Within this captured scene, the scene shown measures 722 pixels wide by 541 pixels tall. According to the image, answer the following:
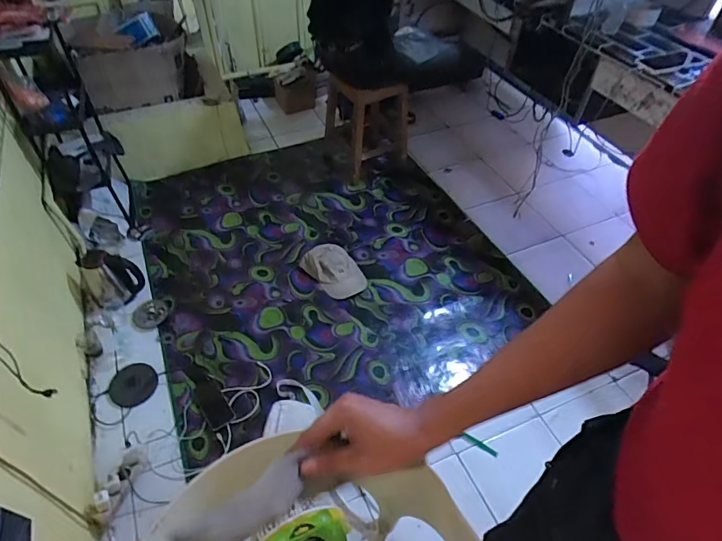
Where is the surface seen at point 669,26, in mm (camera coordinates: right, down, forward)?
(887, -704, 1368)

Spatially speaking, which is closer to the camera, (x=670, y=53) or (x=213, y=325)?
(x=670, y=53)

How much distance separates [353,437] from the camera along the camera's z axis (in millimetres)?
429

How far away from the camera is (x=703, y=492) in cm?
28.6

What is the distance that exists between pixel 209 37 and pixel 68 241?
4.028 feet

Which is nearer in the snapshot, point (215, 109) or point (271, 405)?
point (271, 405)

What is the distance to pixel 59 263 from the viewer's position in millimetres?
1476

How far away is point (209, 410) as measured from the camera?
1373 mm

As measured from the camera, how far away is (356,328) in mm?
1592

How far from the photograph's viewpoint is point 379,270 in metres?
1.772

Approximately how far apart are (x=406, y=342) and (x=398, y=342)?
1.11 inches

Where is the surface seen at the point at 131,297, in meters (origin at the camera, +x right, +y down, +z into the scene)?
(-0.832, 0.098, 1.594)

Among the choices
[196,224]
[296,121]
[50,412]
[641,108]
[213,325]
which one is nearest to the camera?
[50,412]

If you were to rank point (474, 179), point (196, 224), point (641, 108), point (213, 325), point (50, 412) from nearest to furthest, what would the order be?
point (50, 412) → point (641, 108) → point (213, 325) → point (196, 224) → point (474, 179)

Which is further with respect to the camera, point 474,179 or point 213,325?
point 474,179

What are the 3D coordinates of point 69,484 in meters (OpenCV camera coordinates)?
(-0.735, 0.540, 1.098)

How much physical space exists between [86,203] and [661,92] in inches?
73.49

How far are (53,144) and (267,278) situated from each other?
86.1 centimetres

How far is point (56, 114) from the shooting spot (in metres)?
1.416

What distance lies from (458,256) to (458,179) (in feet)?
1.669

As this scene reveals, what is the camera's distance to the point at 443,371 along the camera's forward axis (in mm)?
1516

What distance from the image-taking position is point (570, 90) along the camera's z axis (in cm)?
145.4

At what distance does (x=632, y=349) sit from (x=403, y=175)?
72.41 inches
